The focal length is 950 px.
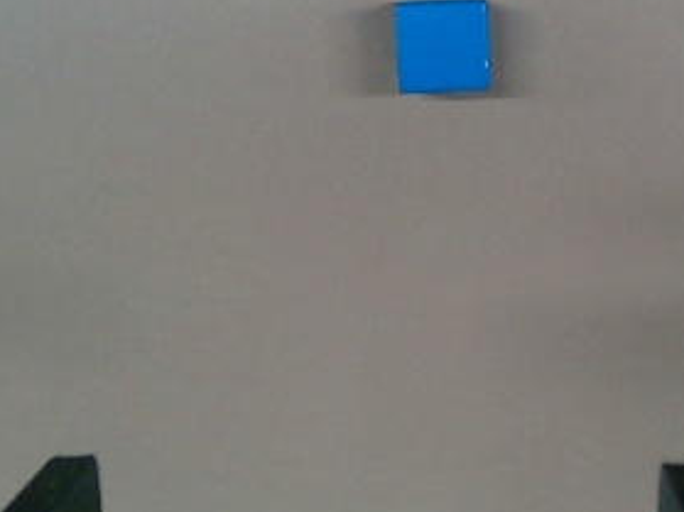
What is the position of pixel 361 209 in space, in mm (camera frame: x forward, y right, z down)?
(583, 13, -29)

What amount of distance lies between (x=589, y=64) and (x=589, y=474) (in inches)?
10.41

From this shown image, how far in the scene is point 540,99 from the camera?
1.811 feet

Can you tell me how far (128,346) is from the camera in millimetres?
626

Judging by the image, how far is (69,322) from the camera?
2.050 ft

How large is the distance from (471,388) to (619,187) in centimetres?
15.8

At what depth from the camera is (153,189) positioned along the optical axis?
0.59 m

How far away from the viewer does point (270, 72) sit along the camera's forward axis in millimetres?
565

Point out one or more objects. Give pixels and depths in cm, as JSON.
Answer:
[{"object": "blue cube", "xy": [447, 50], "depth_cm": 50.0}]

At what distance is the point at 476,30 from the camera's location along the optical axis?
49.5cm

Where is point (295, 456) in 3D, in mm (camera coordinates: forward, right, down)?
(636, -28, 127)

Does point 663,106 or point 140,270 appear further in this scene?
point 140,270

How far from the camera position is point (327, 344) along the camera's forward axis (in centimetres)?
61.1

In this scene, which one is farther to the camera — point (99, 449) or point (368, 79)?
point (99, 449)

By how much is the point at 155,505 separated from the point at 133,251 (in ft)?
0.56

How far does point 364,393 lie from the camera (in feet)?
2.03

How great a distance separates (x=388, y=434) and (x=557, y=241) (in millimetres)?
166

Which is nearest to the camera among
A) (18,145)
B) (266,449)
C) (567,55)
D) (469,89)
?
(469,89)
